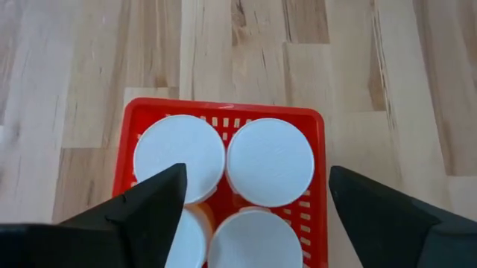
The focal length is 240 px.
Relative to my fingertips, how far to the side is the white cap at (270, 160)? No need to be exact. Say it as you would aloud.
four millimetres to the right

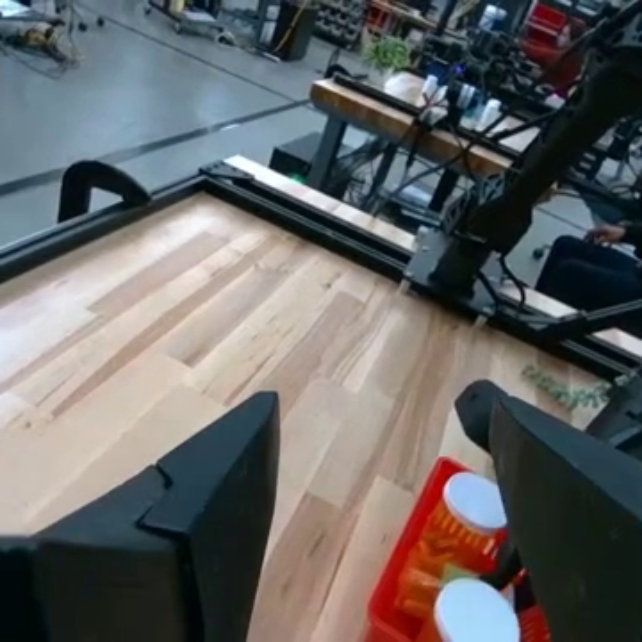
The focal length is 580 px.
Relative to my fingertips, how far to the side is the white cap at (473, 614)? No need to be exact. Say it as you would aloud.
sixty millimetres to the right

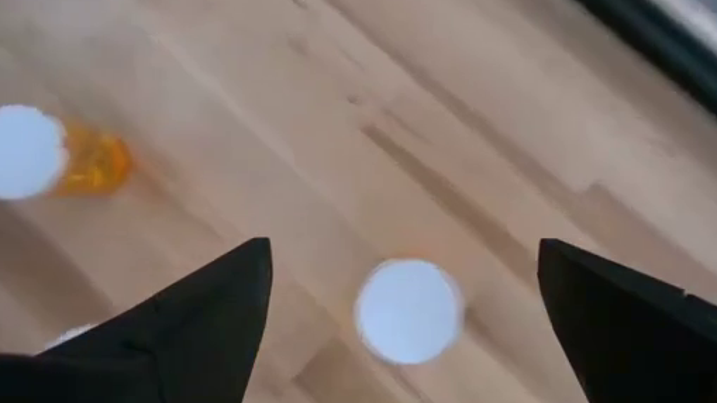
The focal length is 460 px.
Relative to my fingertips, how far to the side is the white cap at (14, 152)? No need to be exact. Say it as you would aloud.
one hundred eighty millimetres to the left

